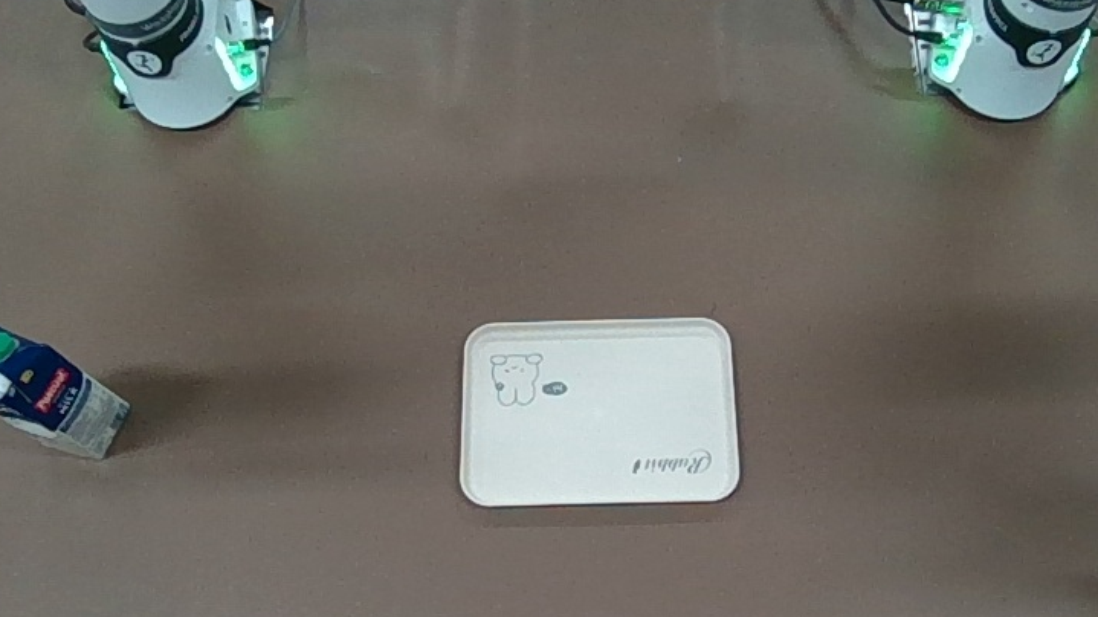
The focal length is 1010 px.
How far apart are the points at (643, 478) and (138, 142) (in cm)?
78.2
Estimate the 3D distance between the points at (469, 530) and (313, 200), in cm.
46.9
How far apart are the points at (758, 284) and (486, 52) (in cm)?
47.3
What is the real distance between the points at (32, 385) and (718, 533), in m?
0.707
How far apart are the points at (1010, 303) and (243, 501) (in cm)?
90.5
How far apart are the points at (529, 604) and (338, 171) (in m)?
0.600
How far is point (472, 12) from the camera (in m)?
1.323
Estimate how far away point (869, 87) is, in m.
1.294
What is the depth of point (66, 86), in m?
1.314
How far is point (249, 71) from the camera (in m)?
1.294
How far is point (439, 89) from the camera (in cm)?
129.2
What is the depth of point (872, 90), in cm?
129.2
